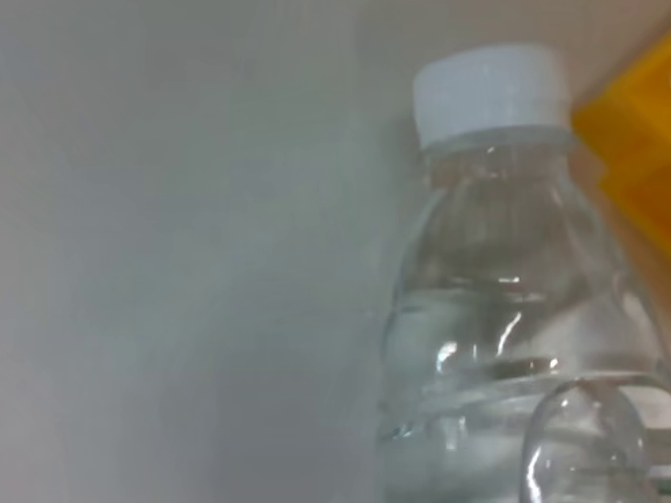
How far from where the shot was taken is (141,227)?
7.47 inches

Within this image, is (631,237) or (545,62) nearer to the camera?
(545,62)

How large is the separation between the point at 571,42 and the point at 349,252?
7.9 centimetres

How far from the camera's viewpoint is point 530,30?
0.209 metres

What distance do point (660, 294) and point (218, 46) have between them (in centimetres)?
12.5

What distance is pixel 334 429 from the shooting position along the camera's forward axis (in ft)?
0.631

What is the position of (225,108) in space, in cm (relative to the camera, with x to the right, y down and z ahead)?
(-2.6, -3.4, 19.5)

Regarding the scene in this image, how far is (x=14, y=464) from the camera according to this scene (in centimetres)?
18.1

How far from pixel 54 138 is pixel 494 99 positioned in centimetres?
10.0

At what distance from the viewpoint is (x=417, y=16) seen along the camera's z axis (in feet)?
0.671

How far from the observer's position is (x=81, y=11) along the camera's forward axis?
19.2 centimetres

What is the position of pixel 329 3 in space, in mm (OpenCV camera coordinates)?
(-2, -61, 202)

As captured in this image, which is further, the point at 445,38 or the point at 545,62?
the point at 445,38

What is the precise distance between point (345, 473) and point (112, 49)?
0.372 feet

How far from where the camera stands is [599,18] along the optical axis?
0.212 meters

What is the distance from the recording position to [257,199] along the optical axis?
0.639 feet

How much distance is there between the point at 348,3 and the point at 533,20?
0.048 meters

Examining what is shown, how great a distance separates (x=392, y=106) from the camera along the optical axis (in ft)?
0.662

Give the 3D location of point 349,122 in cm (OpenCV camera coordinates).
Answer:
(0.3, -3.2, 20.0)
